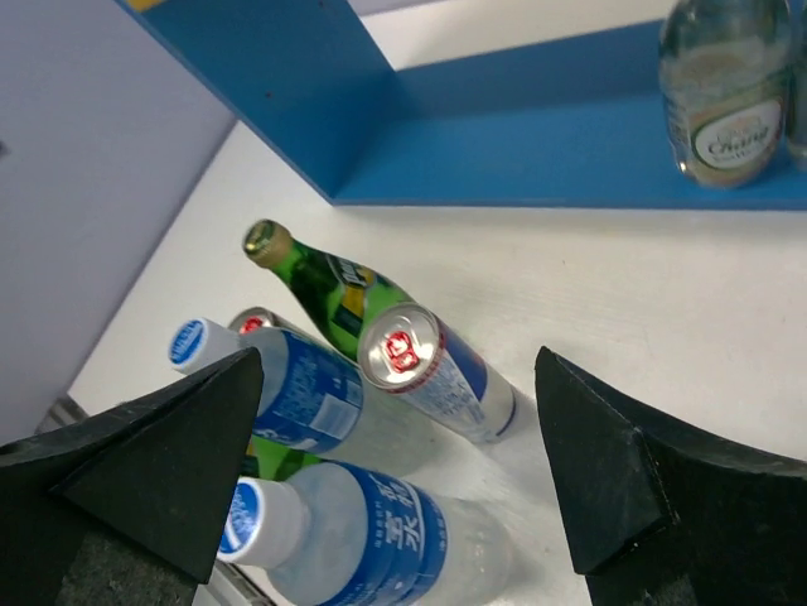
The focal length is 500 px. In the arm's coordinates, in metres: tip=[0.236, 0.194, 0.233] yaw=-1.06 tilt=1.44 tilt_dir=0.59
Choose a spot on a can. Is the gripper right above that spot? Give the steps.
Can: pixel (435, 373)
Where the gripper would land: (589, 487)
Error right in the picture ~ -0.041 m
Error up in the picture ~ 0.043 m
Picture right, in the arm's axes = (cos(yaw), sin(yaw)) = (cos(-1.06), sin(-1.06)) = (0.489, -0.872)
Picture up, in the arm's axes = (-sin(yaw), cos(yaw)) = (0.872, 0.489)
Move = error right * picture right + error up * picture up = -0.041 * (0.489, -0.872) + 0.043 * (0.872, 0.489) = (0.017, 0.057) m
New position = tip + move = (0.236, 0.194) + (0.017, 0.057) = (0.253, 0.251) m
Length of the move = sqrt(0.017**2 + 0.057**2) = 0.059 m
Lined up (within 0.02 m)? 0.059 >= 0.02, so no
